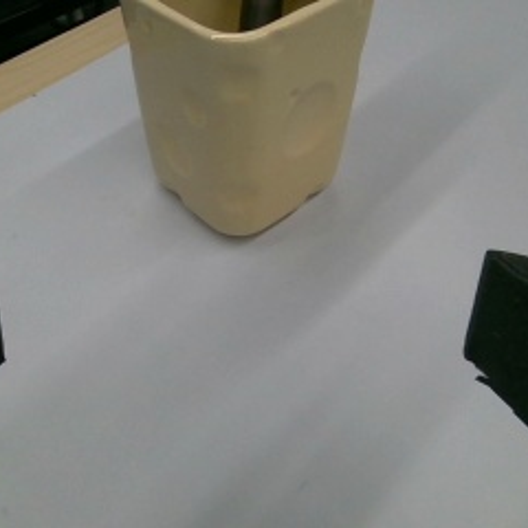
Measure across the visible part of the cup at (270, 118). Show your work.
Physical size ≈ 9.6 cm
Edge pixels: (144, 118), (348, 118)
Apparent size = 348 - 144 = 204 px
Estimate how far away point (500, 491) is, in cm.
16.8
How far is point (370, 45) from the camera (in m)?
0.35
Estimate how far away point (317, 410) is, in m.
0.19
